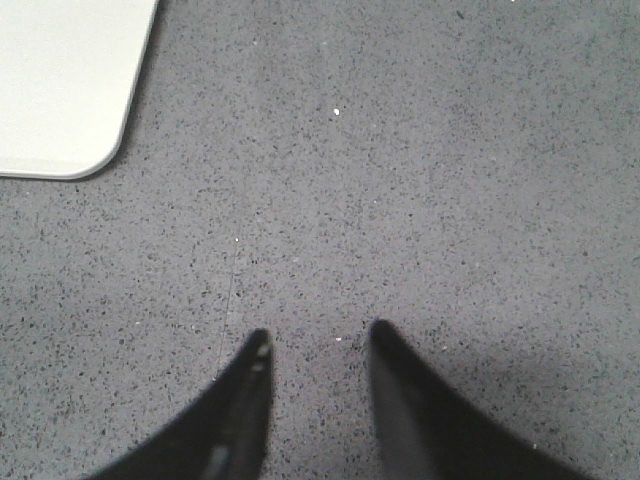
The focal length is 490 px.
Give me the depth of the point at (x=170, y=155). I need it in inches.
14.4
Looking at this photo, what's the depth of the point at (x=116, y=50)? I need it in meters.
0.410
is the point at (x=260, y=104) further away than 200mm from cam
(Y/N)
Y
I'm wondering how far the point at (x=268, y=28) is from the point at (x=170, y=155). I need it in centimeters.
14.8
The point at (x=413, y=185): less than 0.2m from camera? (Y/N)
N
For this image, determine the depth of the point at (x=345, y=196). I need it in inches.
13.8
